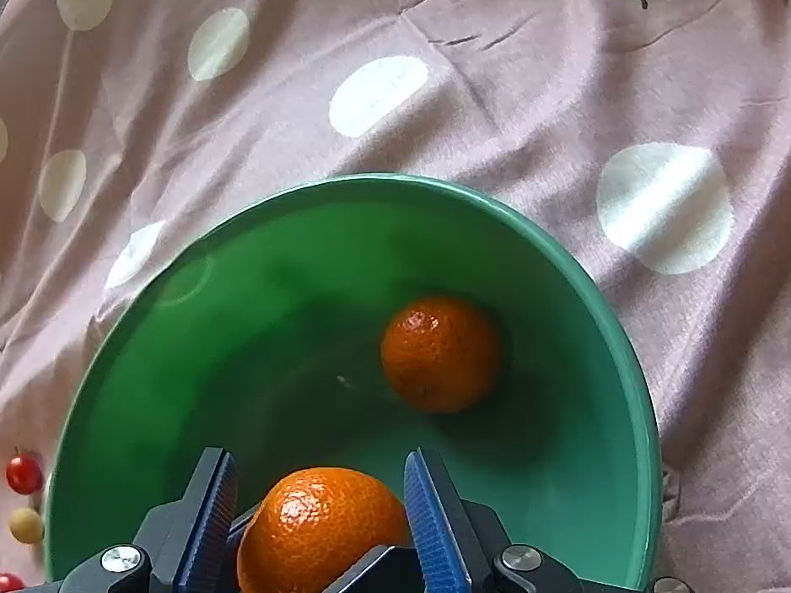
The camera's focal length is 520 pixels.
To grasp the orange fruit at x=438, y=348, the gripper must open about 4.2 centimeters.
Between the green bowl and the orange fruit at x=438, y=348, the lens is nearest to the orange fruit.
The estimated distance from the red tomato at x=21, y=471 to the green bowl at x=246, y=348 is 22.1 centimeters.
